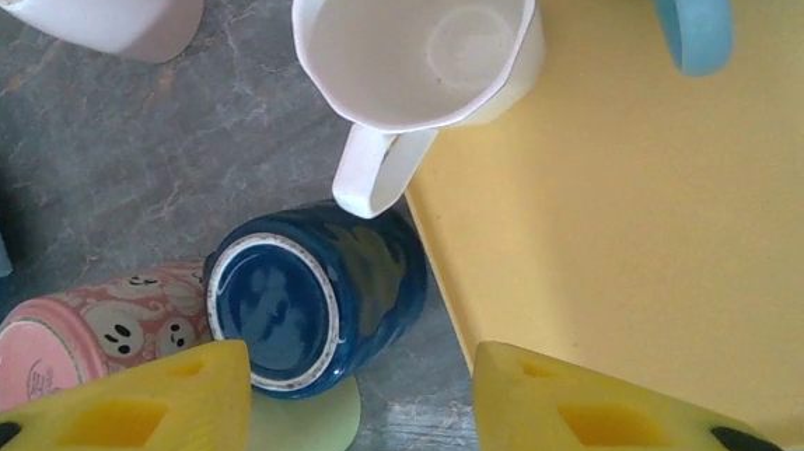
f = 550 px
Which sideways nudge to the white mug located at 419,28 is the risky one with the green mug located at 297,437 nearby, right or left from the camera's view?

left

To tow the shiny pink mug located at 67,339 closer to the centre of the photo, which side of it should the rope be tied to, left or right?

right

If you trim the photo inward from its right edge, which gets cut off first, the green mug located at 297,437 or the shiny pink mug located at 67,339?

the green mug

